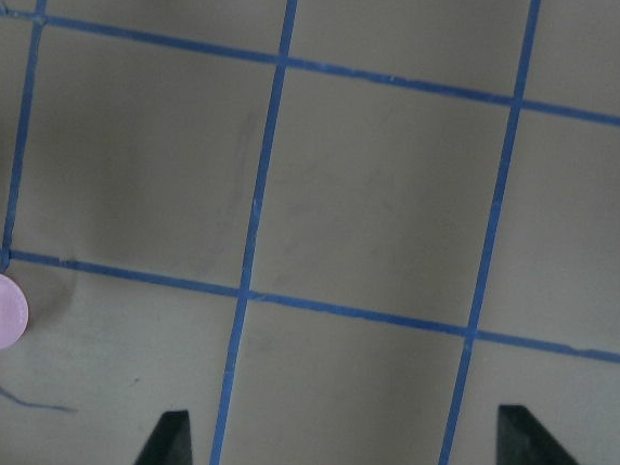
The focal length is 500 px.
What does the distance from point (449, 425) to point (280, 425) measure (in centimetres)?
17.8

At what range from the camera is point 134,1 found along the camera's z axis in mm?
493

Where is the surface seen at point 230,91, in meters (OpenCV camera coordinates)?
(-0.079, -0.140, 0.501)

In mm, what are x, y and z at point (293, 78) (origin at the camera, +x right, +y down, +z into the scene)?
(-17, -152, 500)

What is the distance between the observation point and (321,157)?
0.51 meters

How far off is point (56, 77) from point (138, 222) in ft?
0.54

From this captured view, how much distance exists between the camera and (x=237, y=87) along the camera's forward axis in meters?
0.50

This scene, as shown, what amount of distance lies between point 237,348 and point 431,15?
386 millimetres

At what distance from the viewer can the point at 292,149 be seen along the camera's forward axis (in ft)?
1.66

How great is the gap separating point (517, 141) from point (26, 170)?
0.49 meters

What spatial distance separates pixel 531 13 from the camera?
499mm

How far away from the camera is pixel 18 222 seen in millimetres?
508

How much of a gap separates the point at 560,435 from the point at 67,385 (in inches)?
20.52

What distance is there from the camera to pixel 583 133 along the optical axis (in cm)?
50.9

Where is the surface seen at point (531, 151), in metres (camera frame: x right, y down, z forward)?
(0.222, -0.082, 0.509)

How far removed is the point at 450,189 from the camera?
511mm

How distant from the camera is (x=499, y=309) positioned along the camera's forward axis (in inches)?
20.51

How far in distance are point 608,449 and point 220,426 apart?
1.352 ft
